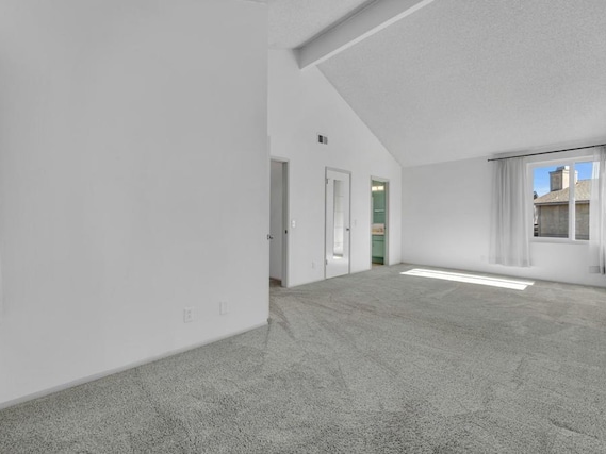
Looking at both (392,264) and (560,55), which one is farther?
(392,264)

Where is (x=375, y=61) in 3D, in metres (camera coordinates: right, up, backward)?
(1.15, 2.65, -4.98)

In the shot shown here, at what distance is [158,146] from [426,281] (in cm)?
491

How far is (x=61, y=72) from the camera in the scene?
6.58ft

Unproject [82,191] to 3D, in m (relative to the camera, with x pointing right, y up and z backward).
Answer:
(-1.52, 0.24, -2.09)

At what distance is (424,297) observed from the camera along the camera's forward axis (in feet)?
14.9

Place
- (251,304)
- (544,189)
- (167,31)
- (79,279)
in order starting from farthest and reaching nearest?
(544,189)
(251,304)
(167,31)
(79,279)

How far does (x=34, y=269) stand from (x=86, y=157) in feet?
2.63

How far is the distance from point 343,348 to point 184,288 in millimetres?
1468

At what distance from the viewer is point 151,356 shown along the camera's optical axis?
243cm

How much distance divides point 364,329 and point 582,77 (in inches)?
174

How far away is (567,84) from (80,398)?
20.9 feet

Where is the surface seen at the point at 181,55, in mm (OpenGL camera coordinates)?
(-1031, 1451, -2591)

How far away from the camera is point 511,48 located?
4084 mm

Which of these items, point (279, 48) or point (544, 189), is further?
point (544, 189)

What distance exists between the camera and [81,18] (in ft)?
6.80

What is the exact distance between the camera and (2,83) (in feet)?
5.93

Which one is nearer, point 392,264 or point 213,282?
point 213,282

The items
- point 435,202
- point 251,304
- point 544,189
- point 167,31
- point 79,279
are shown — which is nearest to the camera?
point 79,279

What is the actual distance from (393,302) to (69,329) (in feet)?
11.7

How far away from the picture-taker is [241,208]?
9.85 ft

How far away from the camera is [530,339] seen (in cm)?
301

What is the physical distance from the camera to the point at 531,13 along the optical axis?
3.61 meters
